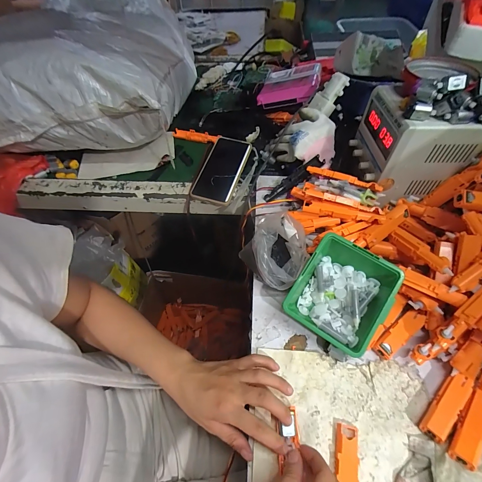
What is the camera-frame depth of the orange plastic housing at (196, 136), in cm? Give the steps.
Edge pixels: (173, 132), (216, 140)
Actual size across the line of sight: about 10.6 cm
Size in pixels = sqrt((216 - 173)^2 + (140 - 132)^2) = 44 px
Focal length: about 260 px
Depth = focal length * actual size / size in pixels = 260 * 10.6 / 44 = 62.6 cm
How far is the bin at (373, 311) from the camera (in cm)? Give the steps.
Edge pixels: (366, 250), (315, 334)
Actual size across the line of sight: about 13.4 cm
Size in pixels = sqrt((366 - 315)^2 + (334 - 250)^2) = 98 px
Depth = focal length * actual size / size in pixels = 260 * 13.4 / 98 = 35.6 cm
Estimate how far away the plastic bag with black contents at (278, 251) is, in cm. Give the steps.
Edge pixels: (296, 220), (260, 279)
Actual size across the line of sight: about 9.9 cm
Size in pixels = sqrt((296 - 260)^2 + (279 - 220)^2) = 69 px
Depth = focal length * actual size / size in pixels = 260 * 9.9 / 69 = 37.3 cm
